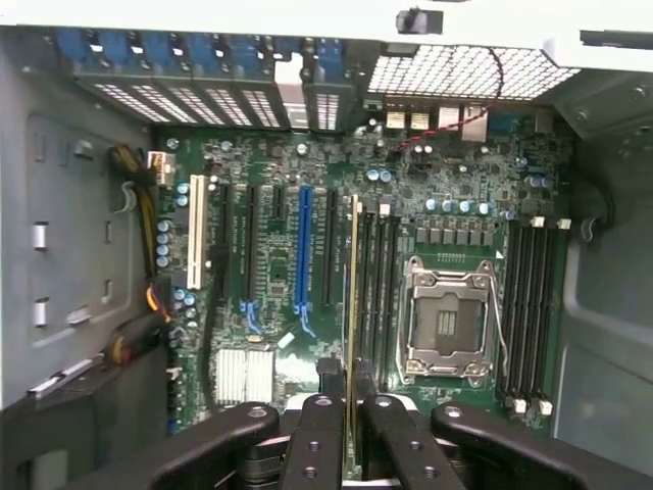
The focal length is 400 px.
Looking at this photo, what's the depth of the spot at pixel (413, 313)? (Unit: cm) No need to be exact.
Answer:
~32 cm.
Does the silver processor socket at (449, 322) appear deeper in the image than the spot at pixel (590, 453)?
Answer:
Yes.
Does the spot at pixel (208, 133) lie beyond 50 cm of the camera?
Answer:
No.
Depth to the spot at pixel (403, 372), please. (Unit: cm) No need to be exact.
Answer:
~32 cm.
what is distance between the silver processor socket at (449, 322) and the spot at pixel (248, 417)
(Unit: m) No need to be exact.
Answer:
~0.25 m.
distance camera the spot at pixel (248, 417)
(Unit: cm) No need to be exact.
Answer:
~10 cm.
